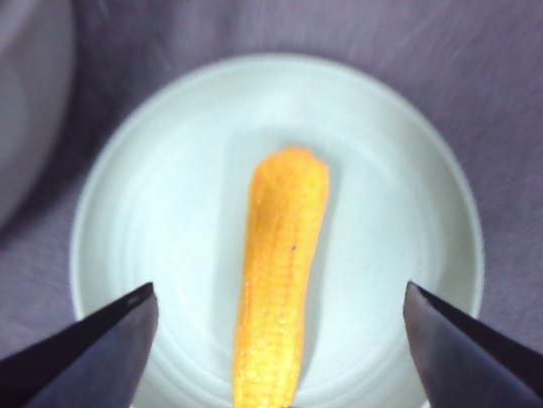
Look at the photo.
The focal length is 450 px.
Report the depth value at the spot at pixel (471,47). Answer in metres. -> 0.265 m.
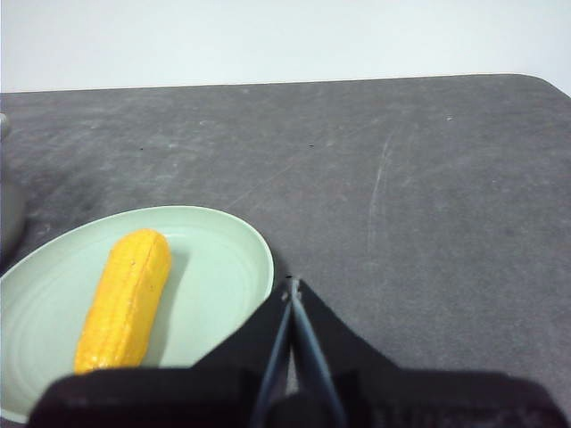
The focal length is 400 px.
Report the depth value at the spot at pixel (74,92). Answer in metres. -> 0.792 m.
